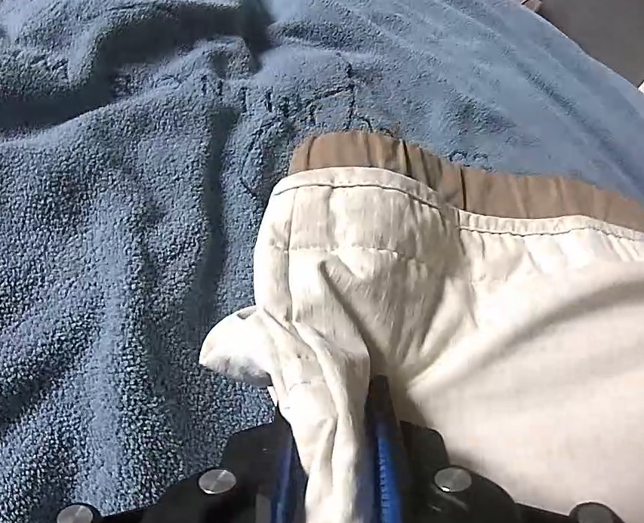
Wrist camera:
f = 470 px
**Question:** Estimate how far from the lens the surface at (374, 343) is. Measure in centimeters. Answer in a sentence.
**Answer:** The estimated depth of the surface at (374, 343) from the camera is 13 centimeters.

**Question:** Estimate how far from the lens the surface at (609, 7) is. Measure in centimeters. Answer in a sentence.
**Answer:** The estimated depth of the surface at (609, 7) from the camera is 126 centimeters.

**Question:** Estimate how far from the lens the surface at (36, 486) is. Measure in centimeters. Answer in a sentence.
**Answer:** The estimated depth of the surface at (36, 486) from the camera is 10 centimeters.

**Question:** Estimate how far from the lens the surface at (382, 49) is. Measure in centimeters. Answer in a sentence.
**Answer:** The estimated depth of the surface at (382, 49) from the camera is 33 centimeters.

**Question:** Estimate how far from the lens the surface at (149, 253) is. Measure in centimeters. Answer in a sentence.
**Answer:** The estimated depth of the surface at (149, 253) from the camera is 16 centimeters.

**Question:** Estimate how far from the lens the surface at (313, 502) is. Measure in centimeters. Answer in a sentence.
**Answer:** The estimated depth of the surface at (313, 502) from the camera is 9 centimeters.

